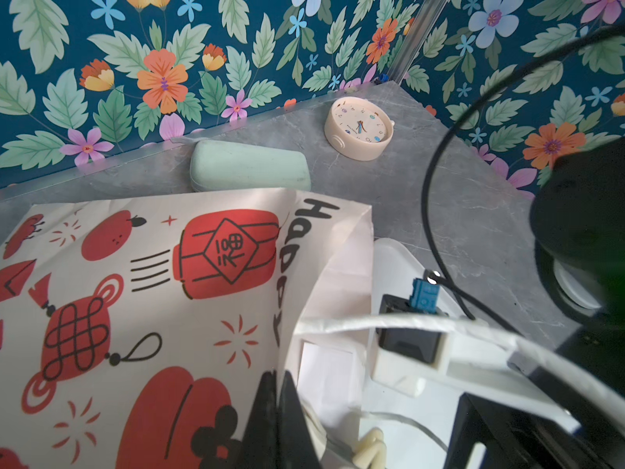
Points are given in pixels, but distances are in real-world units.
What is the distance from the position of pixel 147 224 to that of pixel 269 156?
229 mm

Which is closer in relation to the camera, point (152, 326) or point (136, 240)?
point (152, 326)

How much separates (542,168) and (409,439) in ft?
1.975

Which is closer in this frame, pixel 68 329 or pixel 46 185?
pixel 68 329

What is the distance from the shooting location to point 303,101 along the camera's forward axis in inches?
22.39

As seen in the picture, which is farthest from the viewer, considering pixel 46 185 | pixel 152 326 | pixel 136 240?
pixel 46 185

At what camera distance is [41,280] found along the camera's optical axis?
17.0 cm

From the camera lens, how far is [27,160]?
0.956 feet

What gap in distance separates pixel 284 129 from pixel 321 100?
0.159 meters

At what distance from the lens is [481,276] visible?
45.3 centimetres

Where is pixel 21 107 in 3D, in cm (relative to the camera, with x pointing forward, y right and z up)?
(25.6, -32.9, 13.5)

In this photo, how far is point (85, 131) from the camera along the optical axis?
12.48 inches

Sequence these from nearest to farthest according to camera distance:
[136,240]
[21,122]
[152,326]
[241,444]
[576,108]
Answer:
1. [241,444]
2. [152,326]
3. [136,240]
4. [21,122]
5. [576,108]

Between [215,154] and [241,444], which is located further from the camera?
[215,154]

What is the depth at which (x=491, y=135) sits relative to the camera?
0.658m

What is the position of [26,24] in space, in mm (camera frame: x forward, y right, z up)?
(223, -278, 192)

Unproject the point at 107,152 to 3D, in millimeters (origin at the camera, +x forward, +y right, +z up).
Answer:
(356, -306, 115)

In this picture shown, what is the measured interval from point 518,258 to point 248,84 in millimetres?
547

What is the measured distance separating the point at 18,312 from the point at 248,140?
1.183 ft

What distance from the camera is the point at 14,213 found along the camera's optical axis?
0.878 ft

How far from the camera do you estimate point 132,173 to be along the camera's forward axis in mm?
341

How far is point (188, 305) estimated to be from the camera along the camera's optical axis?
144 mm

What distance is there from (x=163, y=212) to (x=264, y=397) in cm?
16.1
